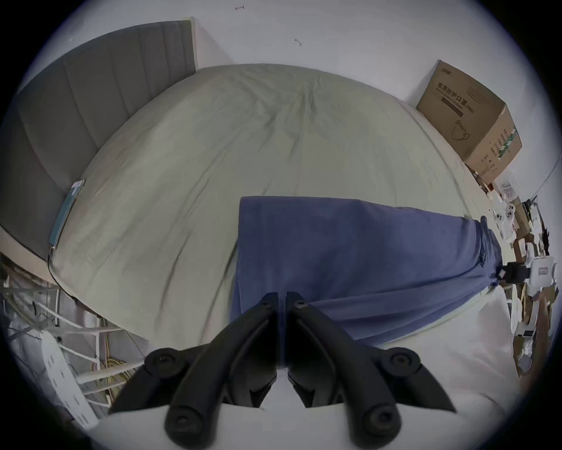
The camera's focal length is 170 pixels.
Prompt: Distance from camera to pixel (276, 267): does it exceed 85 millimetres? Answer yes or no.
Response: yes

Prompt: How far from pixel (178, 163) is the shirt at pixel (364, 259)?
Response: Best guess: 282 millimetres.

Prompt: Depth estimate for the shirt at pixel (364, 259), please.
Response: 161 millimetres or so.

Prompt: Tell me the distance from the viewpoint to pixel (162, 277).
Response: Its depth is about 137 millimetres.

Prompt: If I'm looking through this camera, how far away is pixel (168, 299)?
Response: Close to 129 millimetres.

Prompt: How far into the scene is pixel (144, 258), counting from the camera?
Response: It's 143 millimetres away.

